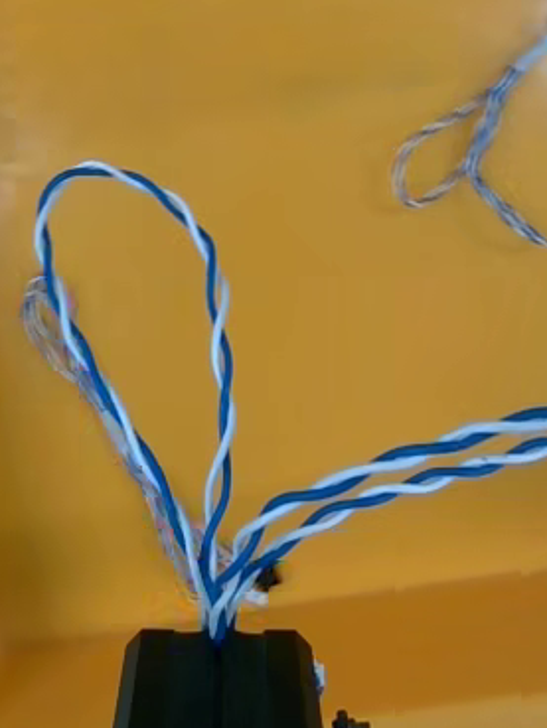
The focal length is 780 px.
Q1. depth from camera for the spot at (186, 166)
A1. 28.6 centimeters

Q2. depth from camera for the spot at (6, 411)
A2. 30.6 centimeters

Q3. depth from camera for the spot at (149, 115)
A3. 28.2 centimeters

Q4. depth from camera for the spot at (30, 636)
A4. 32.7 centimeters

